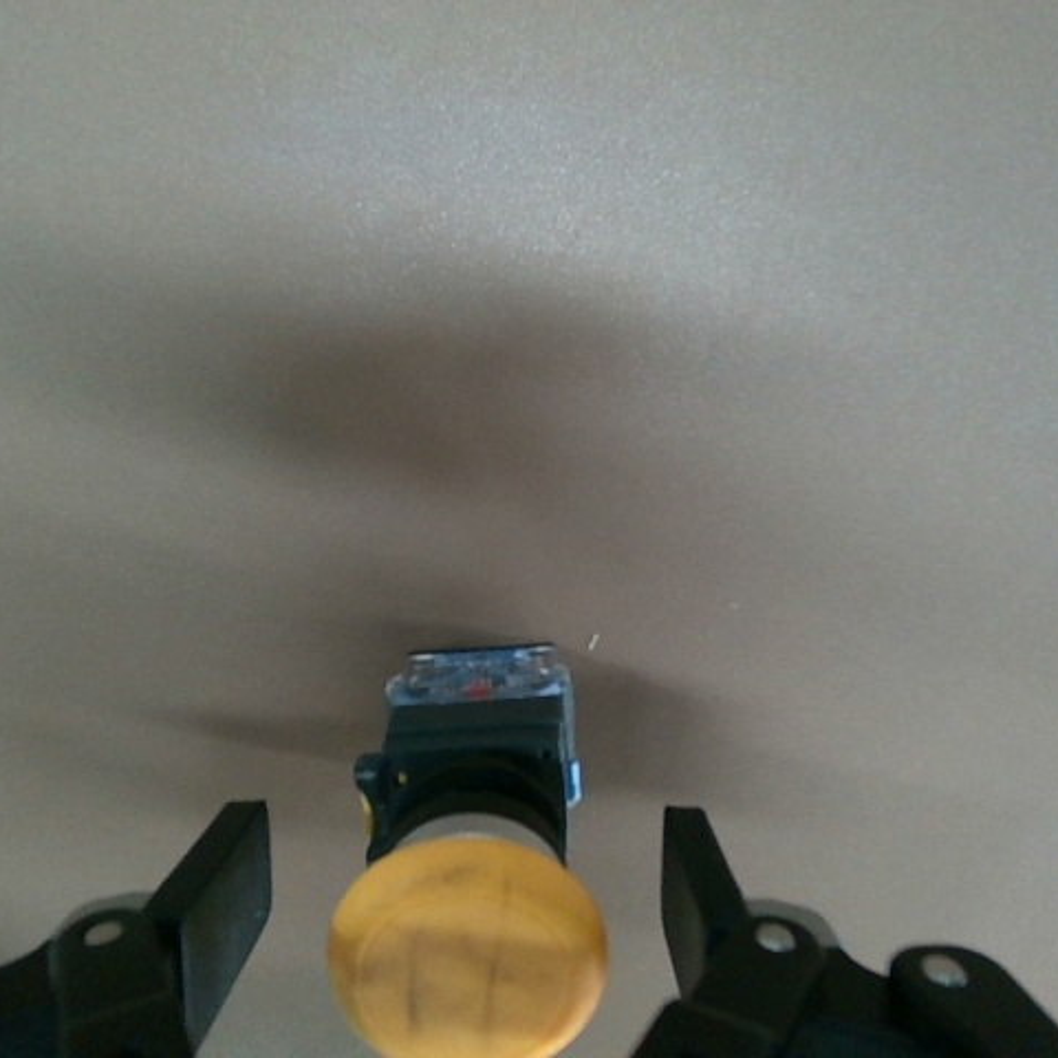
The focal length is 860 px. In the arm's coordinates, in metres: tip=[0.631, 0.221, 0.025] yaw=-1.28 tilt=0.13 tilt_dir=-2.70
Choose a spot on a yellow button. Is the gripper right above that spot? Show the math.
Yellow button: pixel (468, 951)
Spot straight below the gripper: (471, 842)
Offset right in the image ~ 0.001 m
Offset up in the image ~ 0.015 m, after correcting for the viewing angle (in raw pixels, the point is below the landing spot)
Image right, in the arm's axes = (cos(yaw), sin(yaw)) = (cos(-1.28), sin(-1.28)) = (0.287, -0.958)
Image up, in the arm's axes = (-sin(yaw), cos(yaw)) = (0.958, 0.287)
Move = offset right * image right + offset up * image up = 0.001 * (0.287, -0.958) + 0.015 * (0.958, 0.287) = (0.015, 0.003) m
New position = tip + move = (0.631, 0.221) + (0.015, 0.003) = (0.646, 0.224) m
Length of the move = sqrt(0.015**2 + 0.003**2) = 0.015 m
Lined up (within 0.02 m)? 0.015 < 0.02, so yes
